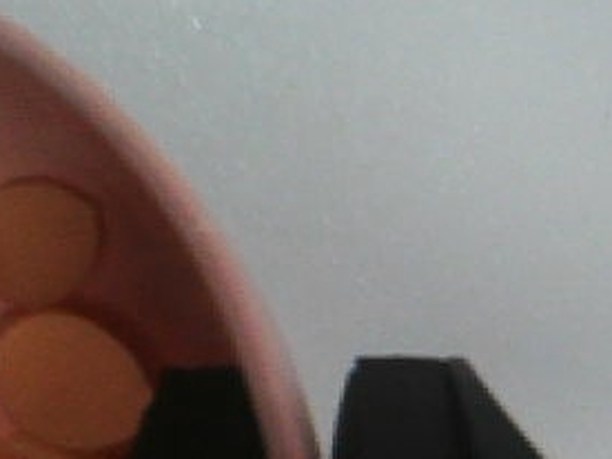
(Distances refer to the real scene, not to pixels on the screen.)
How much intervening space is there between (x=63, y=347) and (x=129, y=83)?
9.8 cm

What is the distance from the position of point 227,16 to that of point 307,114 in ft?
0.095

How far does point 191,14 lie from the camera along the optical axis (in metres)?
0.238

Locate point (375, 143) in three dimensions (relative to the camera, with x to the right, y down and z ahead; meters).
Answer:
(0.015, -0.018, 0.229)

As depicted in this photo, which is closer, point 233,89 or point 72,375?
point 72,375

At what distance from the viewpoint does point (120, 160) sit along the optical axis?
0.733 ft

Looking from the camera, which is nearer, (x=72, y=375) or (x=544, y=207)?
(x=72, y=375)

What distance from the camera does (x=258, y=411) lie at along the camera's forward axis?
10.8cm

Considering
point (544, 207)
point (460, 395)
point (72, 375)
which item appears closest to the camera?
point (460, 395)

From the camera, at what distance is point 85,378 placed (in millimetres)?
150

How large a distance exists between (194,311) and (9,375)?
2.7 cm

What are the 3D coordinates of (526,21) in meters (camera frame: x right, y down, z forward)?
(0.047, -0.045, 0.232)

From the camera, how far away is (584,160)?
0.225 m

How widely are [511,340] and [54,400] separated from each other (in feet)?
0.332

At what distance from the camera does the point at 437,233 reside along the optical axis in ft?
0.735

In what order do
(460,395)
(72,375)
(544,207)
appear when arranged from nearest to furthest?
1. (460,395)
2. (72,375)
3. (544,207)

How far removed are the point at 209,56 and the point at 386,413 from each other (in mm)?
143

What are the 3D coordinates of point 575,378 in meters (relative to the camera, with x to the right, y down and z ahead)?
(0.052, 0.029, 0.216)

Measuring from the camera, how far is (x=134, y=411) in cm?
14.9

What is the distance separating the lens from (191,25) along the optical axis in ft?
0.780

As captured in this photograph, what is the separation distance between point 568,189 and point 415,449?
13.2 centimetres

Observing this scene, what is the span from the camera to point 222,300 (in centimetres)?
19.9

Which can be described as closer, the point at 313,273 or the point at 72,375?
the point at 72,375
